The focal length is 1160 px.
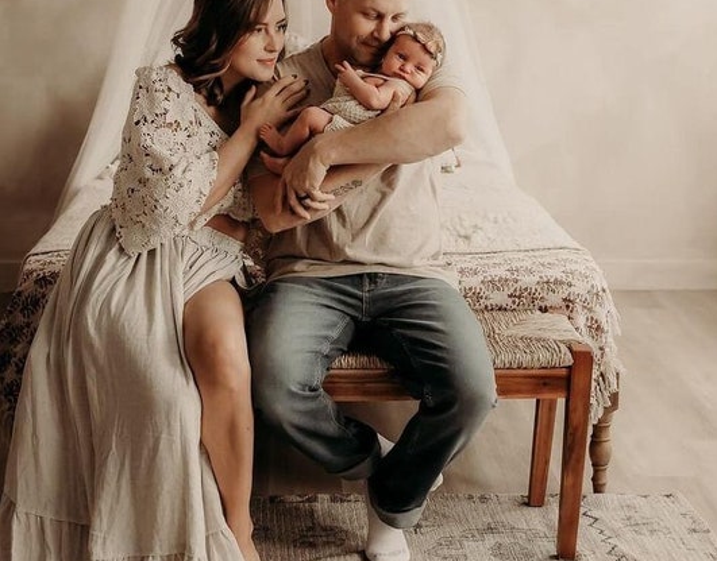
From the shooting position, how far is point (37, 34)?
12.4ft

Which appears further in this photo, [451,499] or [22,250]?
[22,250]

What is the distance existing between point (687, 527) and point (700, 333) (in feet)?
4.19

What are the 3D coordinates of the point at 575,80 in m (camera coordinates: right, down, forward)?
(0.73, -0.67, 3.92)

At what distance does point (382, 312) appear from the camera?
2.33m

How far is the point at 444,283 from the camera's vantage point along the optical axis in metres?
2.40

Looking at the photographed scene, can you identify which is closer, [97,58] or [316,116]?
[316,116]

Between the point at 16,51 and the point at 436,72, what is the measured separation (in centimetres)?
194

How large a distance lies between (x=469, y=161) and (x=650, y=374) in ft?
2.67

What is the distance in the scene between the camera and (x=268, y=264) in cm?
248

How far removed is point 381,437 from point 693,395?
118 cm

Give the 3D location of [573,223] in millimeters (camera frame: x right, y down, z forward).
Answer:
(746, -199, 4074)

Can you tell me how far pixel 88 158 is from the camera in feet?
10.8

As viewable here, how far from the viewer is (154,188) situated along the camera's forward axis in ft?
7.21

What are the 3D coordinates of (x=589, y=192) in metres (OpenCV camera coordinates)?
(0.80, -0.30, 4.04)

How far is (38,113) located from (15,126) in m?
0.09

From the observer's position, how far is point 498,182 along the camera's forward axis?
3280mm

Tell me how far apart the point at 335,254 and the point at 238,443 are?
0.44 metres

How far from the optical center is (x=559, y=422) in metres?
3.04

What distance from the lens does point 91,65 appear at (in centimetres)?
380

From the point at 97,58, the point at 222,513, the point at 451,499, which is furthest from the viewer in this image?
the point at 97,58

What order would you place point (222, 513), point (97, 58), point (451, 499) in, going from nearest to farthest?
point (222, 513), point (451, 499), point (97, 58)
